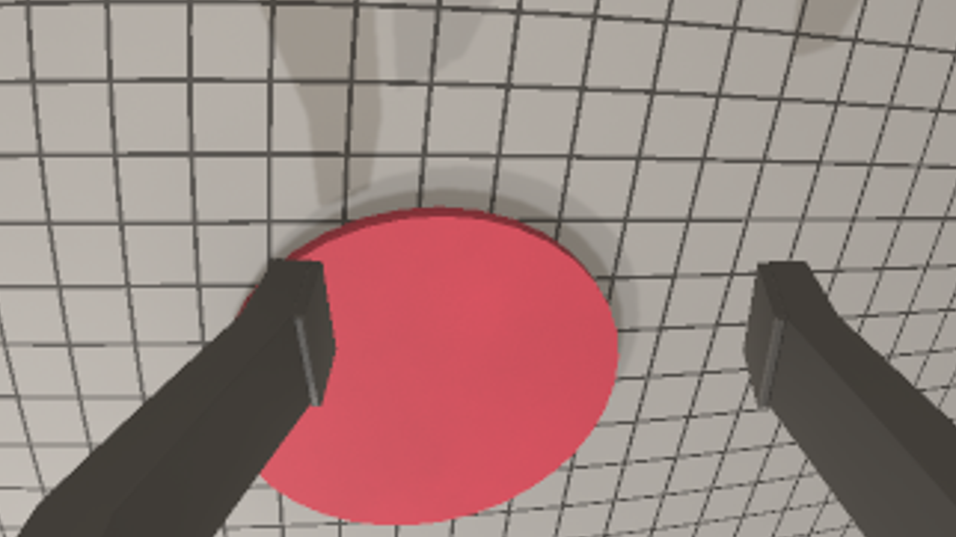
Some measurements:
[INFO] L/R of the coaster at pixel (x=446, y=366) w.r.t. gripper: left
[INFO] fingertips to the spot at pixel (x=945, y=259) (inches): 5.1
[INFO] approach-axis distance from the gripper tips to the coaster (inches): 0.9
